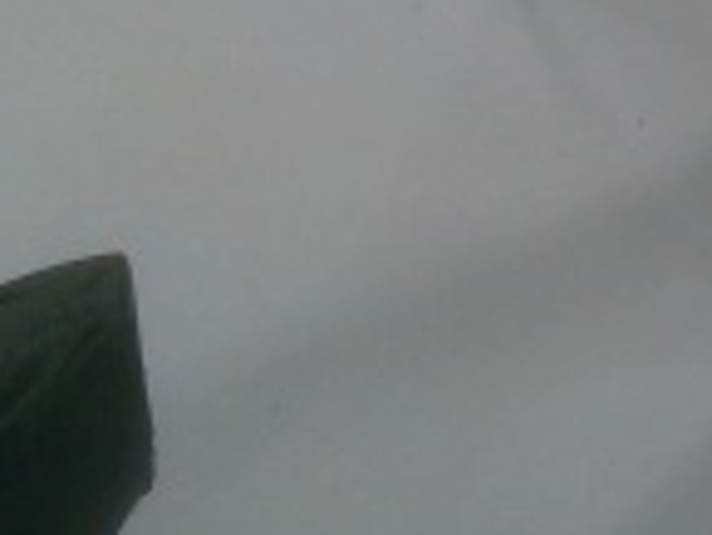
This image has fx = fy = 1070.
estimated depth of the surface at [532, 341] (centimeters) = 19.1
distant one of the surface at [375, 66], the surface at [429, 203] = surface at [375, 66]
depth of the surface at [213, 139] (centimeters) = 23.7
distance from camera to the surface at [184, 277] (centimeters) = 21.0
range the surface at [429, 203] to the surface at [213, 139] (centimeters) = 5.1
